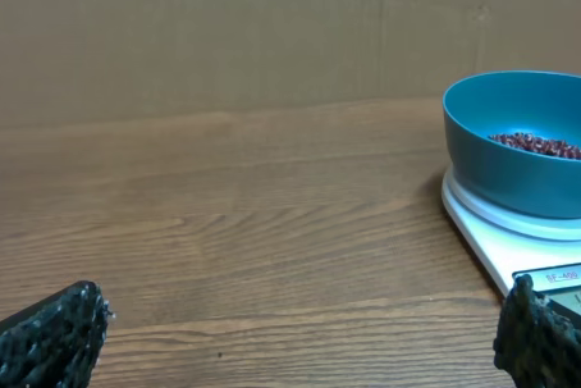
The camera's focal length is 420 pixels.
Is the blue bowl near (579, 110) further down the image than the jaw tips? no
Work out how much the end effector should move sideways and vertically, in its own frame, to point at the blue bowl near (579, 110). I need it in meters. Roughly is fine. 0.25 m to the right, then 0.06 m down
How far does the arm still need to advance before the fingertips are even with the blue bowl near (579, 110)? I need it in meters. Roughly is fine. 0.29 m
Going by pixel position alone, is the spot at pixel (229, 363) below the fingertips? yes
